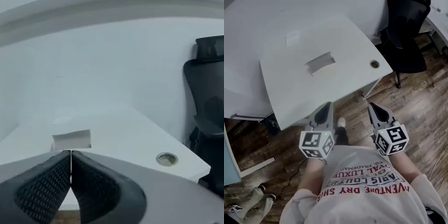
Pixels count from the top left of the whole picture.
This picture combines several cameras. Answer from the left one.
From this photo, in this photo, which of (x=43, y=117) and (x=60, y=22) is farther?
(x=43, y=117)

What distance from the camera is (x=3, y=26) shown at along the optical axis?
401mm

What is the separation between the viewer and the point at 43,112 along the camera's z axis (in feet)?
2.073

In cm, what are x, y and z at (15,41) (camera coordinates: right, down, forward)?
(-46.2, -33.6, 45.4)

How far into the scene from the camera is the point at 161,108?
772 mm

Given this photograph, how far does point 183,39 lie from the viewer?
0.654 m

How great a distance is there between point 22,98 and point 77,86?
30.2 centimetres

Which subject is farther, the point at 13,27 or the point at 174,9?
the point at 174,9

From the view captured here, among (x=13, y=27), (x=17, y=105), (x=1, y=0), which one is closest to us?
(x=1, y=0)

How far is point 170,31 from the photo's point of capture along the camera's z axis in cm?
62.3

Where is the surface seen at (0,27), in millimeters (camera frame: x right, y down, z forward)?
(-538, -412, 398)

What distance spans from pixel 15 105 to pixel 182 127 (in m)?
1.021

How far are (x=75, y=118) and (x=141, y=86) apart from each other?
0.392 meters

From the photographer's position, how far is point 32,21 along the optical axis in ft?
1.442

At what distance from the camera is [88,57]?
0.581 metres

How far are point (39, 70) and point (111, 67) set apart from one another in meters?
0.366

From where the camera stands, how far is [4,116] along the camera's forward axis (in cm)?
58.2
